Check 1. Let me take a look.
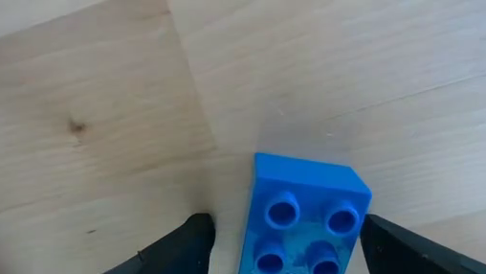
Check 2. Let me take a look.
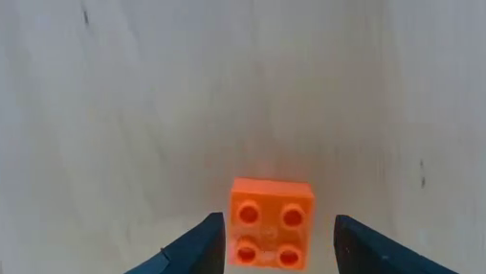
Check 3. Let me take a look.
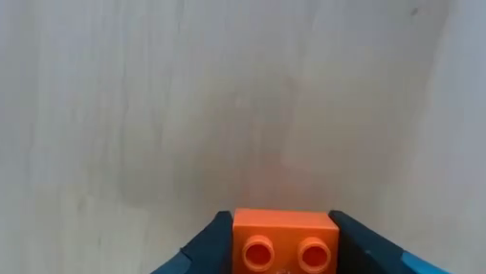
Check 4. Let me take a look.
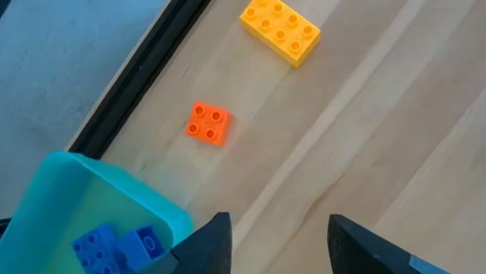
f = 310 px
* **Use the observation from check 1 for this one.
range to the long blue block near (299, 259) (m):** 0.092
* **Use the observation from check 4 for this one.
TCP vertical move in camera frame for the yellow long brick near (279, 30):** up
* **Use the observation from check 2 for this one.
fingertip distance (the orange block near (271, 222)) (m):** 0.005
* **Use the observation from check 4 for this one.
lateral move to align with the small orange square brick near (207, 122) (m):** left: 0.050
